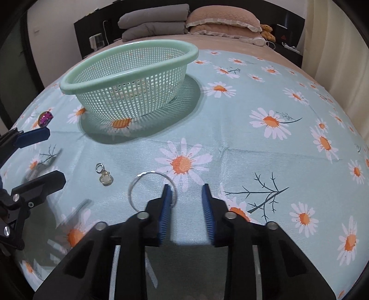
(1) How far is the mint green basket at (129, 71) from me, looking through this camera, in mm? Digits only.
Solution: 102
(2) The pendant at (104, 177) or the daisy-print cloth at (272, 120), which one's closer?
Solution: pendant
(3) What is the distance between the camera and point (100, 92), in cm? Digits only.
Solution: 11.2
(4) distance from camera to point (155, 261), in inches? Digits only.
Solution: 3.2
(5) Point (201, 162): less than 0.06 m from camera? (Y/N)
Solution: N
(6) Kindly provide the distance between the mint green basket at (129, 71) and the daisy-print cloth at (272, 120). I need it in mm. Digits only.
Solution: 183
